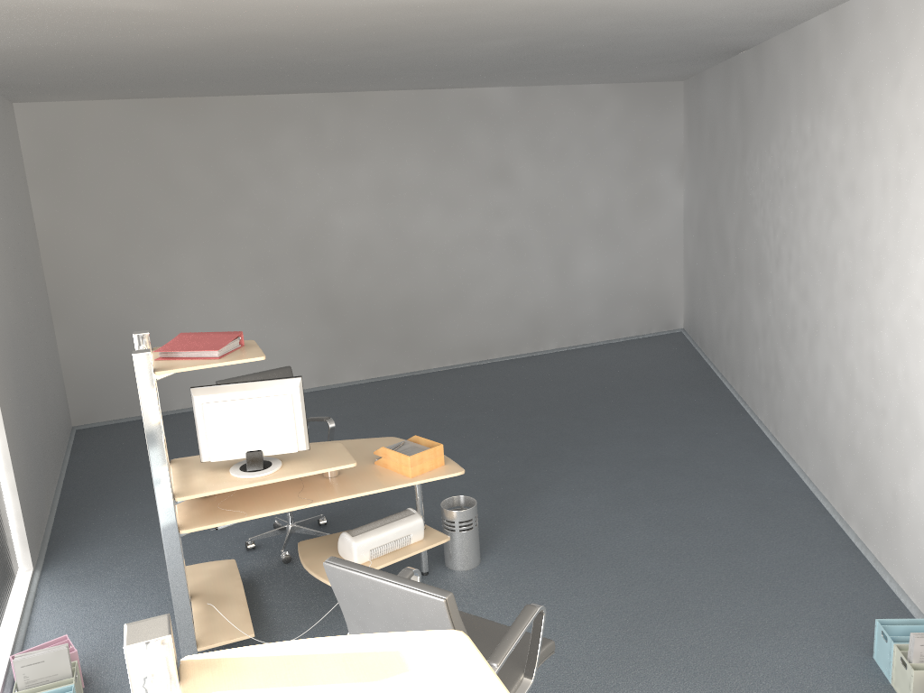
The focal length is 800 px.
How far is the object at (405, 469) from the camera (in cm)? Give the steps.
Edge pixels: (375, 464), (444, 461)
Real span ≈ 36.3 cm
Span in pixels = √((444 − 375)² + (464 − 461)²) = 69 px
Distance from the camera = focal length × real span ÷ span in pixels = 800 × 36.3 ÷ 69 = 420.9 cm
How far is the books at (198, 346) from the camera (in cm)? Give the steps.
Edge pixels: (158, 347), (244, 344)
Real span ≈ 40.1 cm
Span in pixels = √((244 − 158)² + (347 − 344)²) = 86 px
Distance from the camera = focal length × real span ÷ span in pixels = 800 × 40.1 ÷ 86 = 373.0 cm
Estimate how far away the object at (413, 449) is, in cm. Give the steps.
Edge pixels: (374, 451), (443, 450)
Real span ≈ 35.9 cm
Span in pixels = √((443 − 374)² + (451 − 450)²) = 69 px
Distance from the camera = focal length × real span ÷ span in pixels = 800 × 35.9 ÷ 69 = 416.2 cm
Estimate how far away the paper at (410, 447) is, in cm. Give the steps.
Edge pixels: (386, 448), (429, 448)
Real span ≈ 22.1 cm
Span in pixels = 429 − 386 = 43 px
Distance from the camera = focal length × real span ÷ span in pixels = 800 × 22.1 ÷ 43 = 411.2 cm
